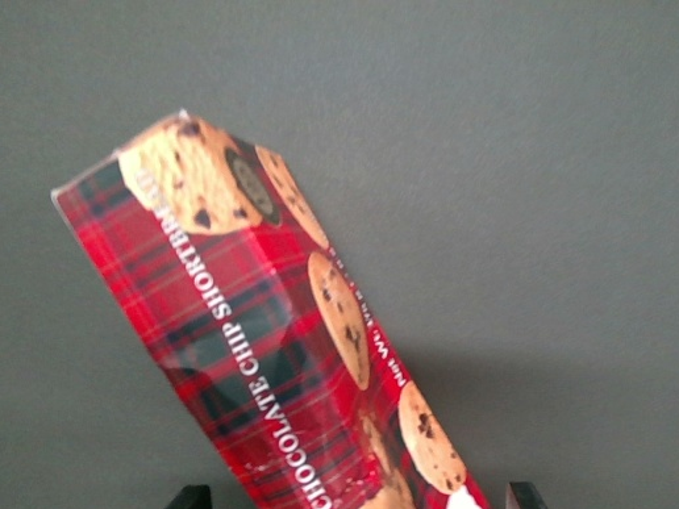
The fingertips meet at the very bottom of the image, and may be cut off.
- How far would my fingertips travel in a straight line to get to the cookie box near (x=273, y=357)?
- About 6.4 centimeters
